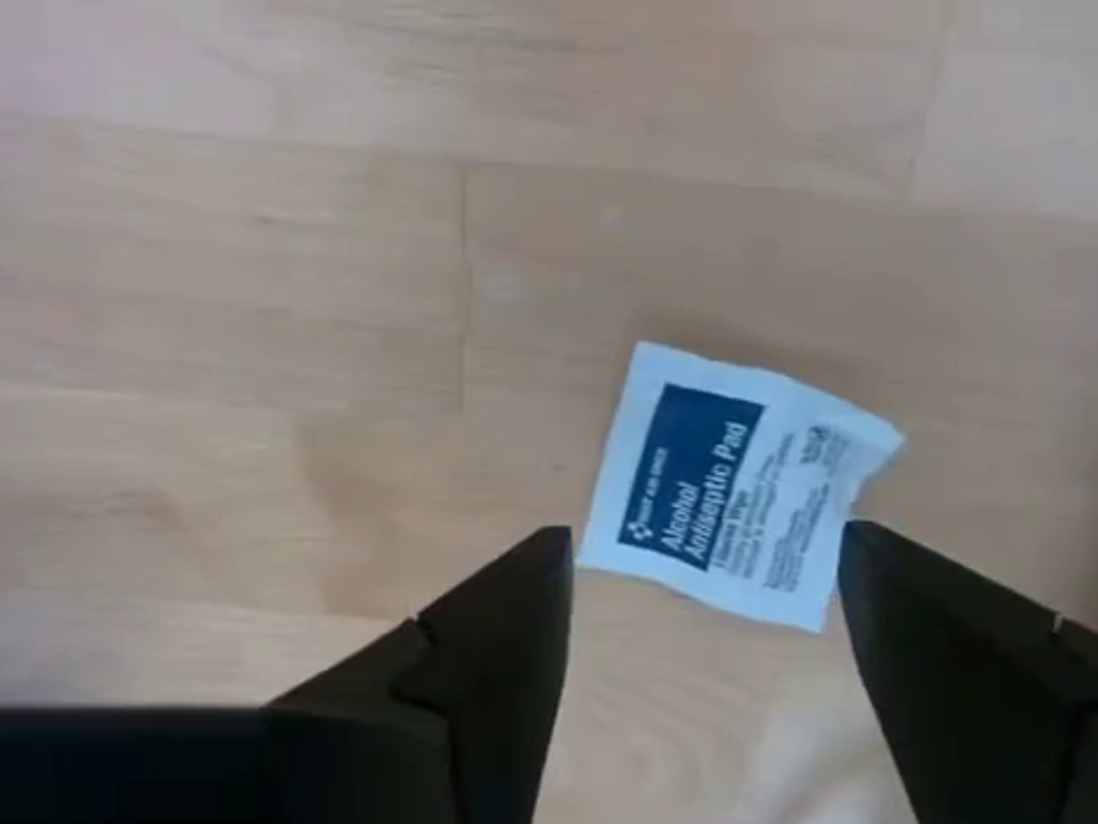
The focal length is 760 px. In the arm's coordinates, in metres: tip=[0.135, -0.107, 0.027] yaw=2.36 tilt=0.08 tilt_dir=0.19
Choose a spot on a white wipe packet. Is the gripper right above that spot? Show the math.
White wipe packet: pixel (745, 455)
Where the gripper would land: (694, 443)
Offset right in the image ≈ 0.010 m
Offset up in the image ≈ -0.001 m
Image right, in the arm's axes = (cos(yaw), sin(yaw)) = (cos(2.36), sin(2.36)) = (-0.710, 0.704)
Image up, in the arm's axes = (-sin(yaw), cos(yaw)) = (-0.704, -0.710)
Move = offset right × image right + offset up × image up = 0.010 × (-0.710, 0.704) + (-0.001) × (-0.704, -0.710) = (-0.006, 0.008) m
New position = tip + move = (0.135, -0.107) + (-0.006, 0.008) = (0.129, -0.099) m
Distance to move = √((-0.006)² + 0.008²) = 0.010 m
Lined up (within 0.02 m)? 0.010 < 0.02, so yes
